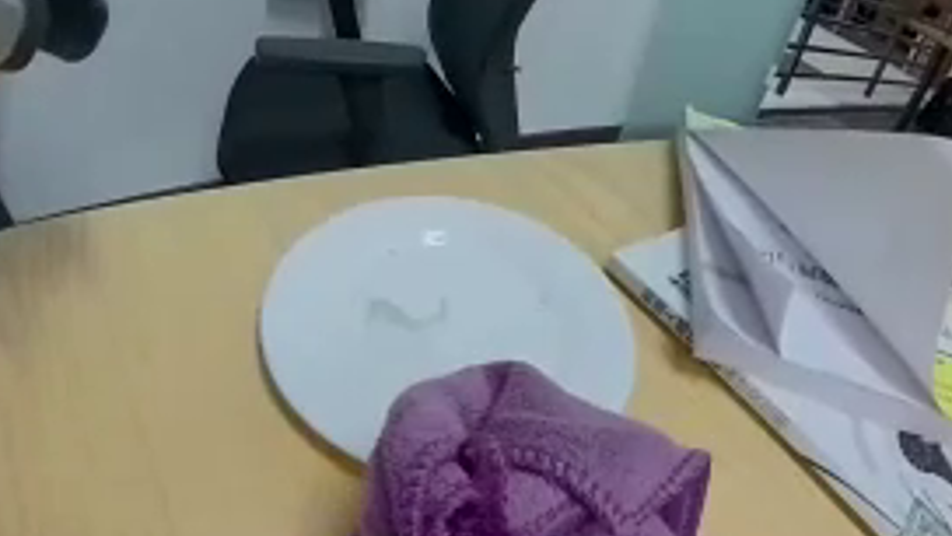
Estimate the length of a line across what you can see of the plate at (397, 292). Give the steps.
Actual size ≈ 15.1 cm
Opposite edges: (263, 353), (605, 282)
Size in the image = sqrt((605 - 263)^2 + (353 - 282)^2) = 349 px
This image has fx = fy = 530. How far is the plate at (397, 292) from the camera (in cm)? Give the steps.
Distance = focal length * actual size / size in the image = 530 * 15.1 / 349 = 22.9 cm
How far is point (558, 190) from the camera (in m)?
0.320
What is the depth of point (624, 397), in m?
0.198
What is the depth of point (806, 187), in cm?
25.9
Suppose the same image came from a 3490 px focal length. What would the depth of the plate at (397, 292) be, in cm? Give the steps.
Distance = focal length * actual size / size in the image = 3490 * 15.1 / 349 = 151.0 cm
